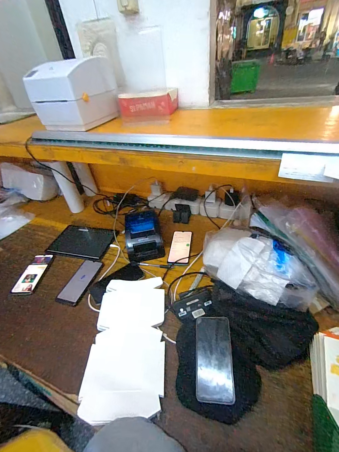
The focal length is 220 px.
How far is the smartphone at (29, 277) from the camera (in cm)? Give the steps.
Opposite edges: (46, 254), (20, 294)
Physical span across the view ≈ 16.9 cm
Apparent span = √((46 - 20)² + (294 - 254)²) = 48 px
Distance from the camera = focal length × physical span / apparent span = 220 × 16.9 / 48 = 77.5 cm
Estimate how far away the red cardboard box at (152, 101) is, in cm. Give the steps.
Opposite edges: (119, 107), (178, 101)
Physical span across the view ≈ 20.3 cm
Apparent span = √((178 - 119)² + (107 - 101)²) = 59 px
Distance from the camera = focal length × physical span / apparent span = 220 × 20.3 / 59 = 75.7 cm
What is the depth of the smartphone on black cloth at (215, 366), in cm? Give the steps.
Opposite edges: (215, 316), (215, 404)
Physical span across the view ≈ 19.1 cm
Apparent span = 404 - 316 = 88 px
Distance from the camera = focal length × physical span / apparent span = 220 × 19.1 / 88 = 47.8 cm
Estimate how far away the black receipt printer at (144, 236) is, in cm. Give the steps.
Opposite edges: (143, 210), (143, 262)
Physical span across the view ≈ 18.5 cm
Apparent span = 262 - 210 = 52 px
Distance from the camera = focal length × physical span / apparent span = 220 × 18.5 / 52 = 78.3 cm
